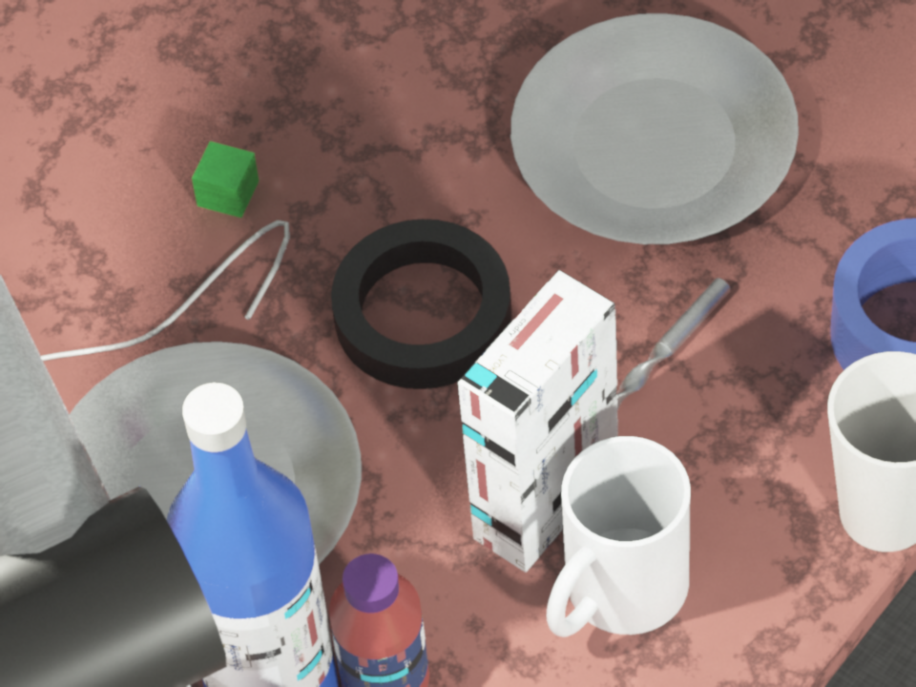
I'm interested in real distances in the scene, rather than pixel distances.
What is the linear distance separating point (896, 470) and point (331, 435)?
35.0cm

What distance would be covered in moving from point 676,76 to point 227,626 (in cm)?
54.7

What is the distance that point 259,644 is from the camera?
1.81 m

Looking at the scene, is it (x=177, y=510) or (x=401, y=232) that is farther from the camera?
(x=401, y=232)

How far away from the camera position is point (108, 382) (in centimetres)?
203.5

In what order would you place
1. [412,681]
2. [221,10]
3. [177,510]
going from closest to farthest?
[177,510], [412,681], [221,10]

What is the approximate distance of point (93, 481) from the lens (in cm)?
125.0

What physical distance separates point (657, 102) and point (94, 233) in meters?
0.37

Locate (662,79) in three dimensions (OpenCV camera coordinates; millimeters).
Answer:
(131, -169, 2155)

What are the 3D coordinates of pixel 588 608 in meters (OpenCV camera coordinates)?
(0.074, 0.151, 1.921)

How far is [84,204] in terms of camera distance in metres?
2.13

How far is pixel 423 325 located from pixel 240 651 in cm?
31.7

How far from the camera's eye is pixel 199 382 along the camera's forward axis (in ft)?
6.69

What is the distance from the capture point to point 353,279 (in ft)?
6.76

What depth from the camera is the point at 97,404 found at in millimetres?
2029

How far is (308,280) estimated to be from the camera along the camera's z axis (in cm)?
209.0

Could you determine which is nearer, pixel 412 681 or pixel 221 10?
pixel 412 681
